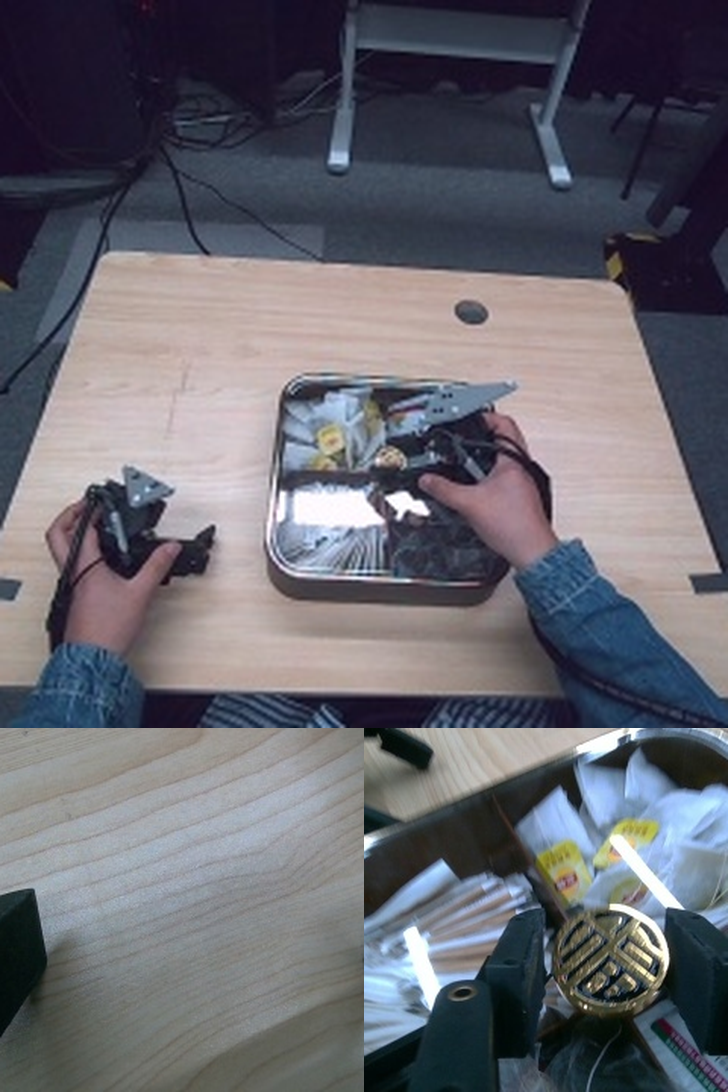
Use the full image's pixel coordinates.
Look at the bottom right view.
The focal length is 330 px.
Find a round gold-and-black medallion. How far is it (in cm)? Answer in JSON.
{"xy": [612, 959], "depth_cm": 8.9}
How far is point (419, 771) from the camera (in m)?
0.297
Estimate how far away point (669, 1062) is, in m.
0.126
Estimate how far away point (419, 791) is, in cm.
28.1
